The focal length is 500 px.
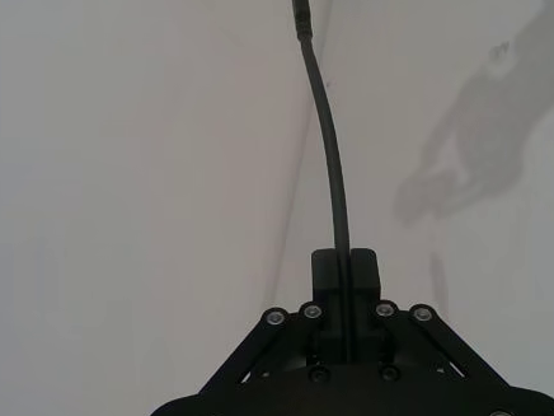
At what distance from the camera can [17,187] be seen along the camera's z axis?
515 mm

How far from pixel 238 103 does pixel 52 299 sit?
363 mm

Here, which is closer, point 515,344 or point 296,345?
point 296,345

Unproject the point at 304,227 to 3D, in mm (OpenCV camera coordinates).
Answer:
(35, 23, 620)

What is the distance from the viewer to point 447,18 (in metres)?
0.506

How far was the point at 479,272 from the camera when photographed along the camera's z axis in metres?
0.348

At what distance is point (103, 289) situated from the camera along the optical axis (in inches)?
20.55

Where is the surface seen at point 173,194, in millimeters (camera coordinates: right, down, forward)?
(-122, -17, 610)

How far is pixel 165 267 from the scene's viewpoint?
22.36 inches

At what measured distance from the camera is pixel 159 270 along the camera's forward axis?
563mm

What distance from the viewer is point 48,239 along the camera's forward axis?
51.2cm

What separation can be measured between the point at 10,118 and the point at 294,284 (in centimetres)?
34.7

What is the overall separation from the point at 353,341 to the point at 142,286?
0.431m

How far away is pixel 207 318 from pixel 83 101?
0.286 m

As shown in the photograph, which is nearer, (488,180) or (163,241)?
(488,180)

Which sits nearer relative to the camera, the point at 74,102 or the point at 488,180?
the point at 488,180

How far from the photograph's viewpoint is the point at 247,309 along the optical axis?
0.600 metres
